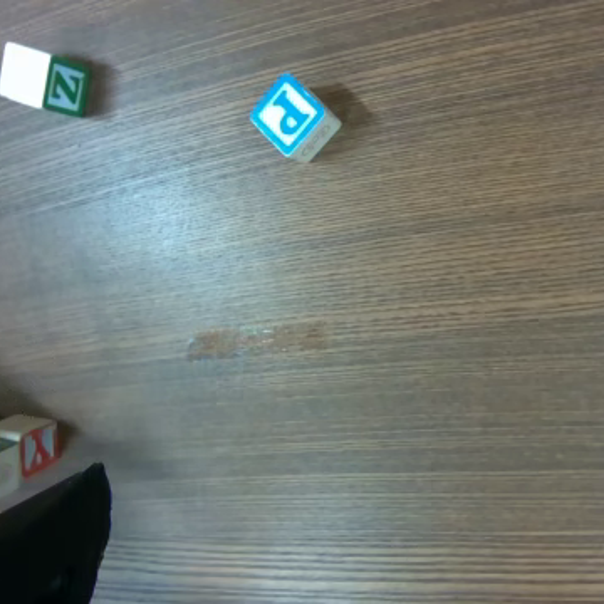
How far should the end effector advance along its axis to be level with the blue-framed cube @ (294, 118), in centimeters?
20.7 cm
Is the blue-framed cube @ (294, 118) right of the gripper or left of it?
left
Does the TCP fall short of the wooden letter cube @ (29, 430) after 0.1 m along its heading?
yes
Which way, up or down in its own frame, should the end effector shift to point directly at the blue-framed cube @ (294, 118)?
up
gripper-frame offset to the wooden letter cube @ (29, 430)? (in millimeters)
left by 218 mm / down by 145 mm / forward by 202 mm
